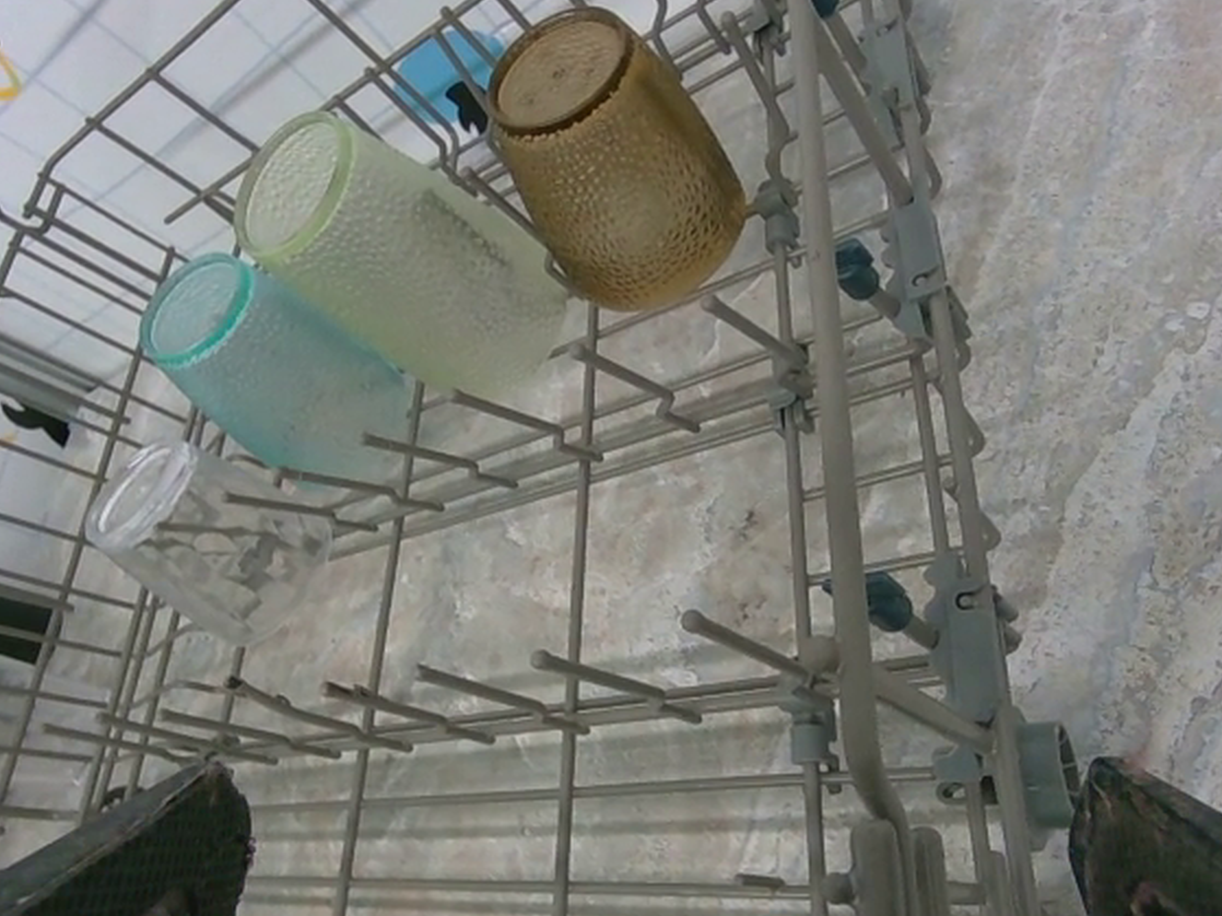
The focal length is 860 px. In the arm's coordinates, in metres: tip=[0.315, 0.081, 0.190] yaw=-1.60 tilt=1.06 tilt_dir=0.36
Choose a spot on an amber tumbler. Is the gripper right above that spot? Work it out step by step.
Amber tumbler: pixel (621, 171)
Spot straight below the gripper: (1032, 886)
Error right in the picture ≈ -0.056 m
Error up in the picture ≈ 0.201 m
Picture right, in the arm's axes = (cos(yaw), sin(yaw)) = (cos(-1.60), sin(-1.60)) = (-0.029, -1.000)
Picture up, in the arm's axes = (-sin(yaw), cos(yaw)) = (1.000, -0.029)
Move = error right * picture right + error up * picture up = -0.056 * (-0.029, -1.000) + 0.201 * (1.000, -0.029) = (0.203, 0.050) m
Goal = tip + move = (0.315, 0.081) + (0.203, 0.050) = (0.518, 0.131) m
Length of the move = sqrt(0.203^2 + 0.050^2) = 0.209 m
Lined up (within 0.02 m)? 0.209 >= 0.02, so no
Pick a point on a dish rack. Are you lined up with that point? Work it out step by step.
Dish rack: pixel (879, 893)
Spot straight below the gripper: (1032, 886)
Error right in the picture ≈ 0.016 m (as if seen from straight overhead; perspective puts the point's pixel left of the landing spot)
Error up in the picture ≈ -0.009 m
Picture right, in the arm's axes = (cos(yaw), sin(yaw)) = (cos(-1.60), sin(-1.60)) = (-0.029, -1.000)
Picture up, in the arm's axes = (-sin(yaw), cos(yaw)) = (1.000, -0.029)
Move = error right * picture right + error up * picture up = 0.016 * (-0.029, -1.000) + (-0.009) * (1.000, -0.029) = (-0.009, -0.016) m
Goal = tip + move = (0.315, 0.081) + (-0.009, -0.016) = (0.306, 0.065) m
Length of the move = sqrt((-0.009)^2 + (-0.016)^2) = 0.018 m
Lined up (within 0.02 m)? 0.018 < 0.02, so yes
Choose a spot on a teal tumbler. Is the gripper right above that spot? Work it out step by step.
Teal tumbler: pixel (291, 385)
Spot straight below the gripper: (1032, 886)
Error right in the picture ≈ -0.233 m
Error up in the picture ≈ 0.196 m
Picture right, in the arm's axes = (cos(yaw), sin(yaw)) = (cos(-1.60), sin(-1.60)) = (-0.029, -1.000)
Picture up, in the arm's axes = (-sin(yaw), cos(yaw)) = (1.000, -0.029)
Move = error right * picture right + error up * picture up = -0.233 * (-0.029, -1.000) + 0.196 * (1.000, -0.029) = (0.203, 0.227) m
Goal = tip + move = (0.315, 0.081) + (0.203, 0.227) = (0.518, 0.308) m
Length of the move = sqrt(0.203^2 + 0.227^2) = 0.305 m
Lined up (within 0.02 m)? 0.305 >= 0.02, so no
